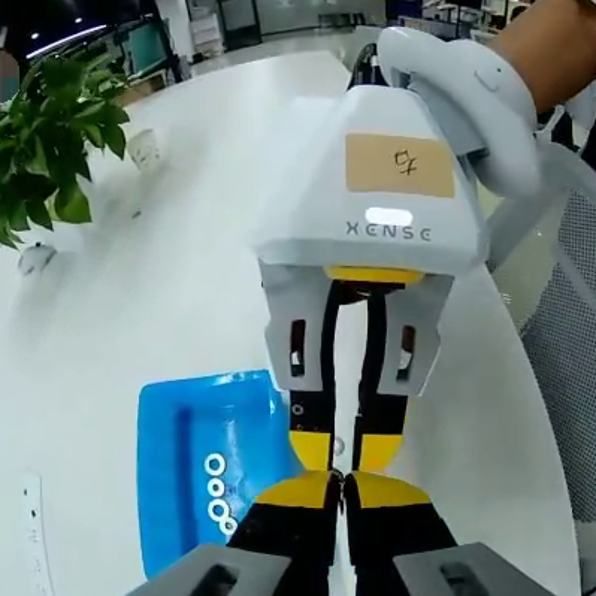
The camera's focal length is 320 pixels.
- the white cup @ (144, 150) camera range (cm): 46.6
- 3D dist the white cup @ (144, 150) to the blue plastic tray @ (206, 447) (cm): 58.0
